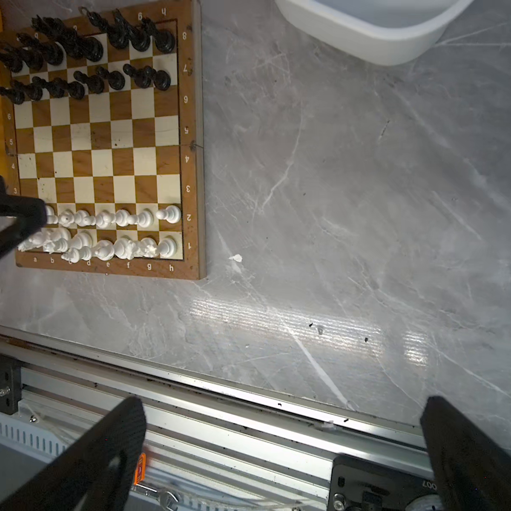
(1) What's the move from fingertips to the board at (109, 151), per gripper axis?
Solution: Left: 17.1 cm / up: 3.9 cm / forward: 23.9 cm
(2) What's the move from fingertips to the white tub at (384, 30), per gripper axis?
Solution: Right: 6.4 cm / up: 11.9 cm / forward: 14.7 cm
